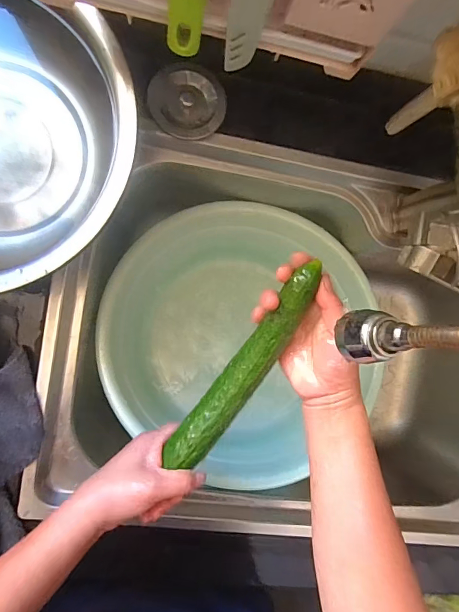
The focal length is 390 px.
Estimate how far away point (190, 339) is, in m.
0.488
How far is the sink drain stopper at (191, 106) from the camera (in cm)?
41.6
